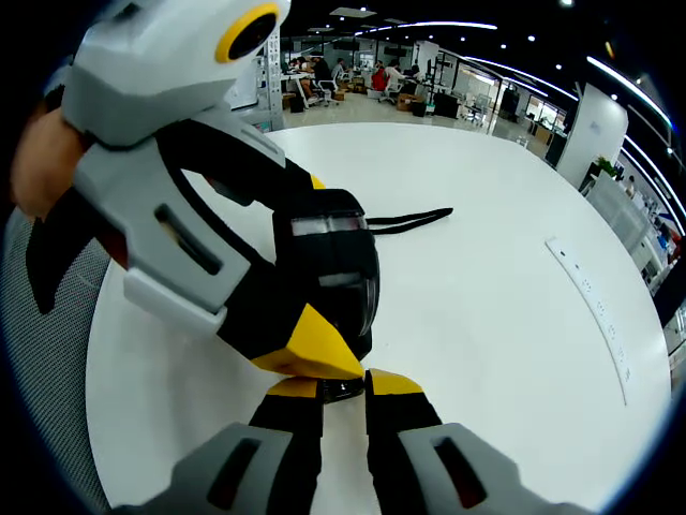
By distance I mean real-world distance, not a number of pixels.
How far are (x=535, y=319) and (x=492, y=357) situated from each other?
71 millimetres

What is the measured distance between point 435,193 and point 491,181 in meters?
0.15

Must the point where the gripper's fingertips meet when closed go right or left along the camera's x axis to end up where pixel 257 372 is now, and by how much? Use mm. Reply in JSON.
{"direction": "left", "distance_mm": 59}

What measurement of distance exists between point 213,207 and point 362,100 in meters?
5.18

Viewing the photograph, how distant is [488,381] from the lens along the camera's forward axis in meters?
0.12

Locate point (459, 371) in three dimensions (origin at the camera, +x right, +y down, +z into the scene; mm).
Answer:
(76, 70, 127)

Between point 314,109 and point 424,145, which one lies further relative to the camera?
point 314,109

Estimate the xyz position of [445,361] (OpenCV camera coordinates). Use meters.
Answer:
(0.066, 0.063, 0.132)

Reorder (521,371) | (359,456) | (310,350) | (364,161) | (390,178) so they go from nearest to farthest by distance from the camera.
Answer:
(310,350) < (359,456) < (521,371) < (390,178) < (364,161)

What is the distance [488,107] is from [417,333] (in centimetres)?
591.9

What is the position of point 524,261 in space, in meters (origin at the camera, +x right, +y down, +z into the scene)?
(0.198, -0.006, 0.195)

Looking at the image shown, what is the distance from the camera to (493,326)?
0.483ft

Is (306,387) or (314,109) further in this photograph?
(314,109)

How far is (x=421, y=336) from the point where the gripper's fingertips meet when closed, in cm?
5.3

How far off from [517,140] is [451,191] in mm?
5501

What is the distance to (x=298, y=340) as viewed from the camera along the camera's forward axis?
70mm

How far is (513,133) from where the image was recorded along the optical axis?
11.362 ft

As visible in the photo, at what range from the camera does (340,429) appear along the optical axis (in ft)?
0.34

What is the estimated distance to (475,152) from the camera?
1.304ft

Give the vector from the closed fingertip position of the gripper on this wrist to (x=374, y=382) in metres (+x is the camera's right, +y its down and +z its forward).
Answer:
(0.008, -0.011, -0.036)

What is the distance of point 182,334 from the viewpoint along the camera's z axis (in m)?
0.13

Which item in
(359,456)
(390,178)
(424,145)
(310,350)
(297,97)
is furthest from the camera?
(297,97)

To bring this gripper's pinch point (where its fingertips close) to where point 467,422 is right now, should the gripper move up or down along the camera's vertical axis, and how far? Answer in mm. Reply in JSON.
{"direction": "down", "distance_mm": 37}

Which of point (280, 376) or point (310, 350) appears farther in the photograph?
point (280, 376)

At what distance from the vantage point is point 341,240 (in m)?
0.09

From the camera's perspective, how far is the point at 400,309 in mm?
156

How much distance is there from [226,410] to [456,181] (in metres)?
0.37
